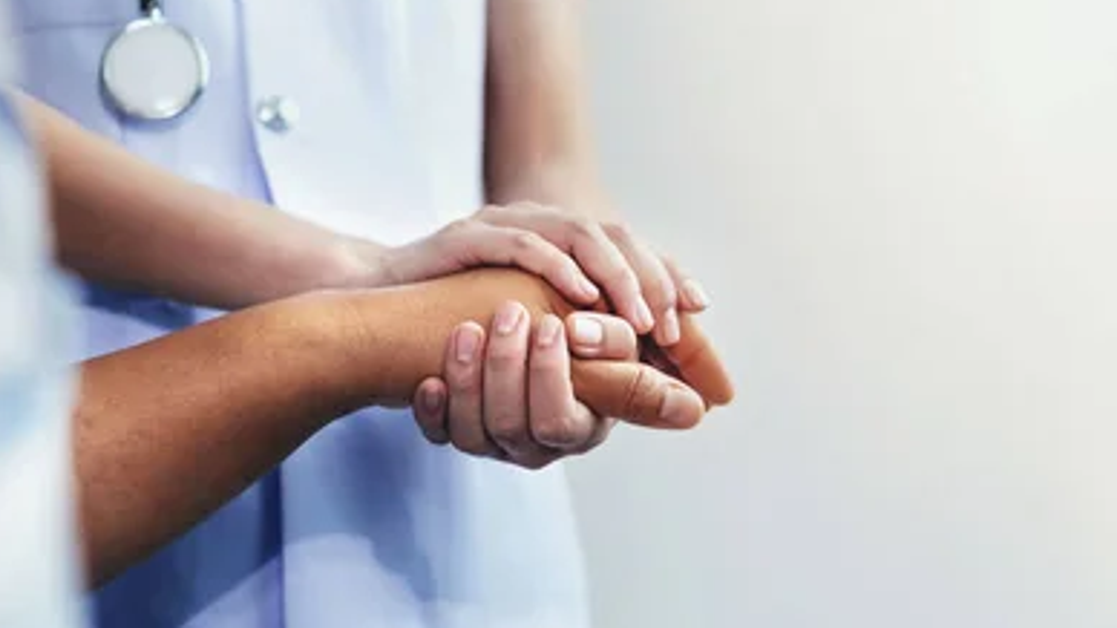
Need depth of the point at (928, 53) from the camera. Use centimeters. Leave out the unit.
134.4

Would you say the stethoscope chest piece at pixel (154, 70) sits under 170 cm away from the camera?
Yes

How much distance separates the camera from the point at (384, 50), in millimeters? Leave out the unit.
1091

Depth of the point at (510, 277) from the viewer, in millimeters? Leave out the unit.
1015

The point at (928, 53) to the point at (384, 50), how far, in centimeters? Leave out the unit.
36.6

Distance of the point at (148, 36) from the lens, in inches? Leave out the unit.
40.4

